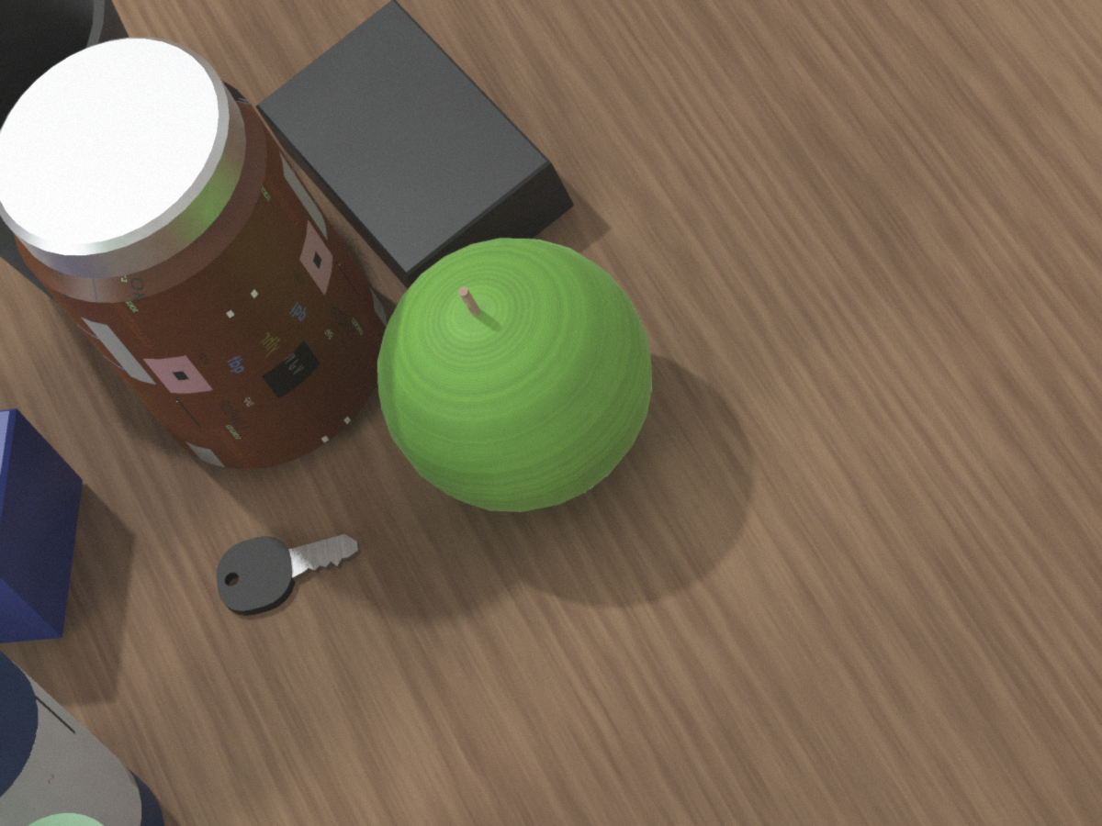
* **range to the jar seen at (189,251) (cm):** 73.6
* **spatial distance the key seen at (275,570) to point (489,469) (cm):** 8.2
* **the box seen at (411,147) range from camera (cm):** 82.8
